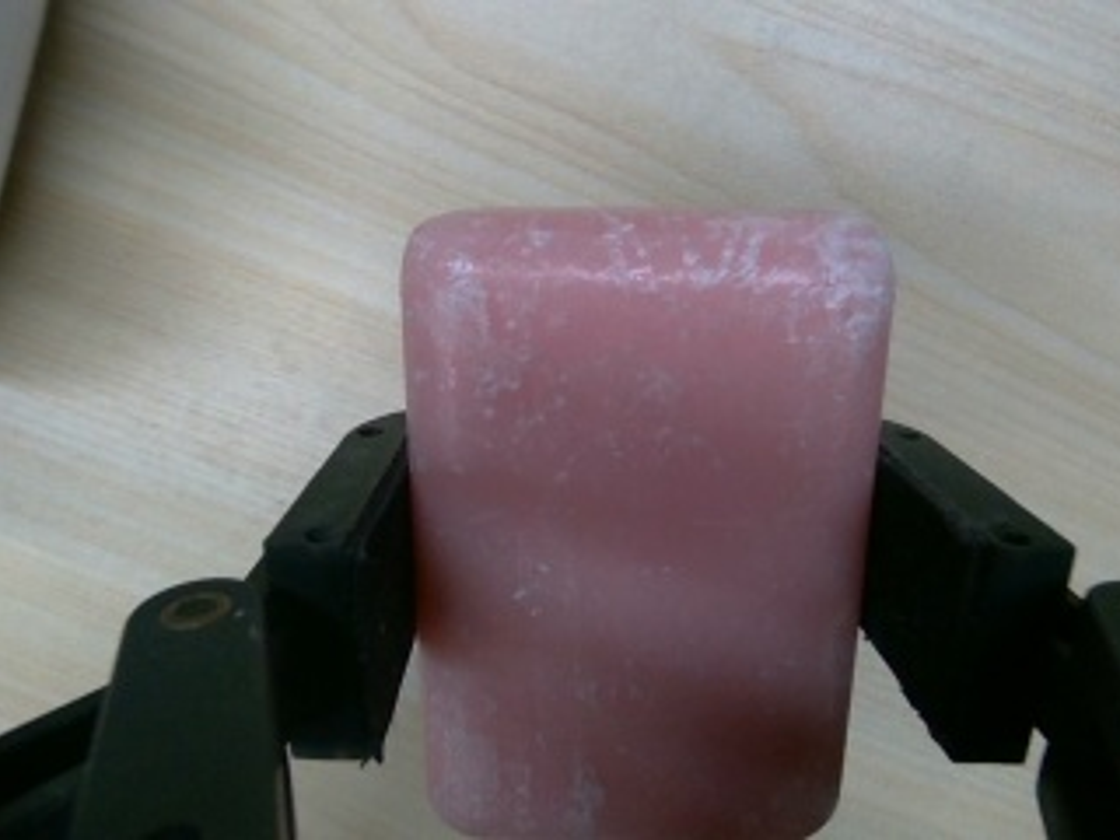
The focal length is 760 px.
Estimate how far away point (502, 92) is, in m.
0.147
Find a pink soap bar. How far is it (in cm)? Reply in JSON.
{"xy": [645, 348], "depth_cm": 7.3}
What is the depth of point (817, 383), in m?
0.073
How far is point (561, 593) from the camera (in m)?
0.080
